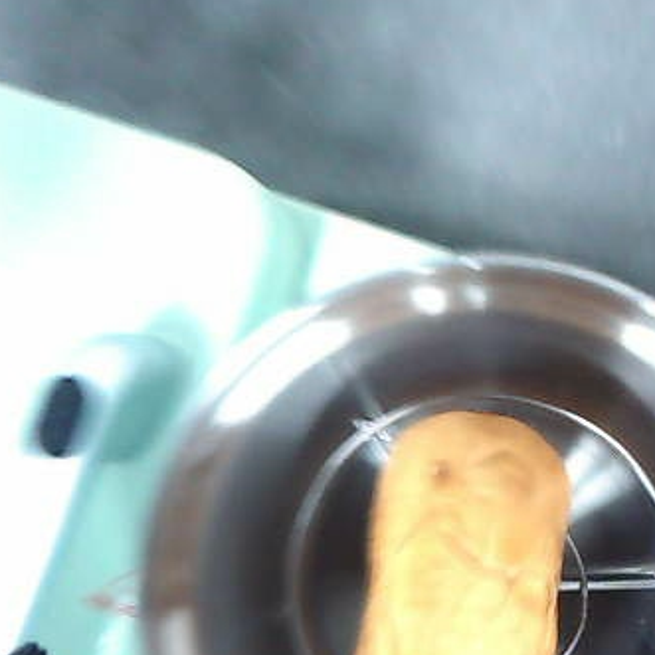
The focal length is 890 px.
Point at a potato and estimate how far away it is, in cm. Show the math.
Location: (471, 507)
Edges: (369, 593), (554, 616)
Size in pixels = sqrt((554 - 369)**2 + (616 - 593)**2) = 186 px
Actual size ~ 4.1 cm
Depth = focal length * actual size / size in pixels = 890 * 4.1 / 186 = 19.6 cm
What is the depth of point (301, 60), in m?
0.361
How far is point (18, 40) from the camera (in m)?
0.388
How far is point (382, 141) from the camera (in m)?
0.352
